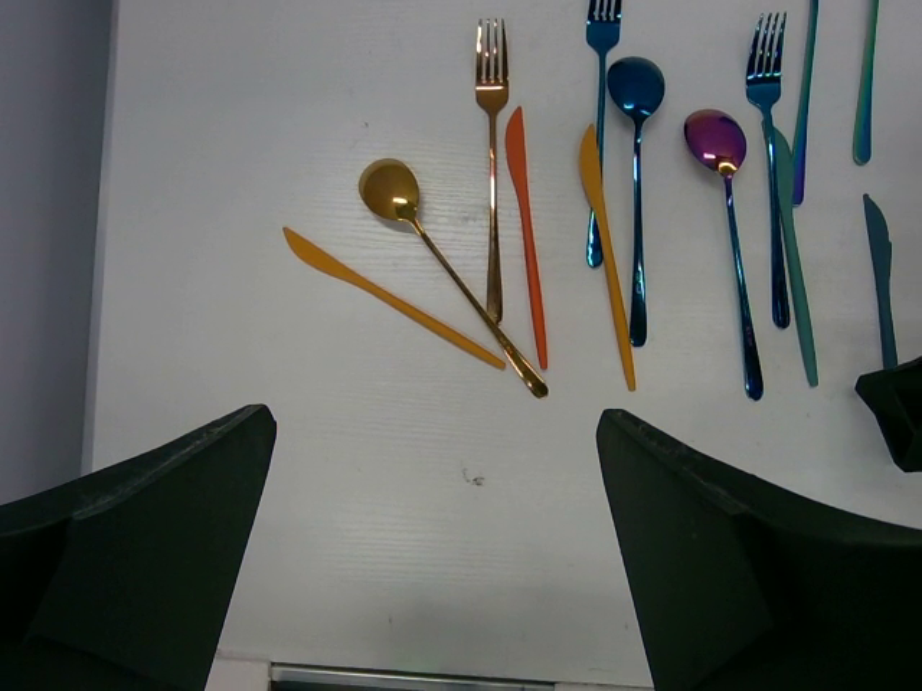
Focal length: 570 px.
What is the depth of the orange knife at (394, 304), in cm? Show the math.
Actual size ~ 18.2 cm
Edge pixels: (285, 237), (500, 369)
Apparent size = sqrt((500 - 285)**2 + (369 - 237)**2) = 252 px
Distance from the camera = focal length * actual size / apparent size = 570 * 18.2 / 252 = 41.2 cm
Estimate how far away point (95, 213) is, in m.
0.42
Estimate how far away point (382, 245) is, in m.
0.40
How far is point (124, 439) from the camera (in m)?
0.41
